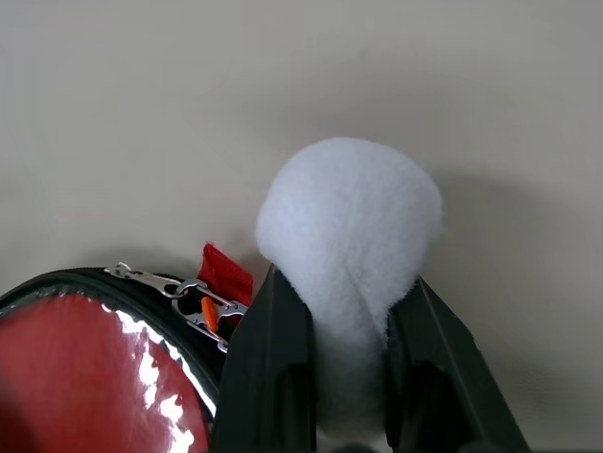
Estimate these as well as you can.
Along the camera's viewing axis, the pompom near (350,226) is 66 millimetres out.
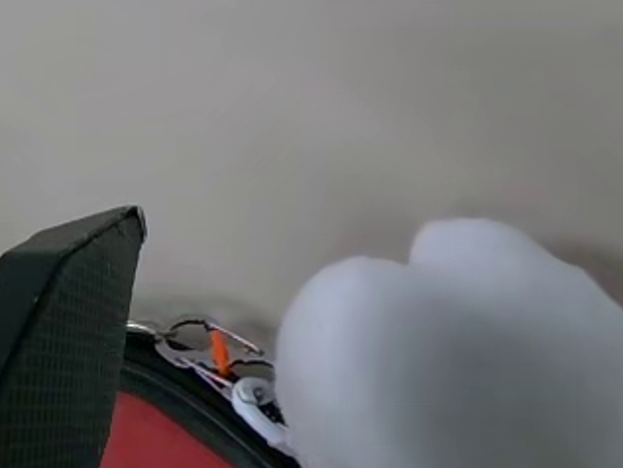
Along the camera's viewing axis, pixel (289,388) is 121 millimetres out.
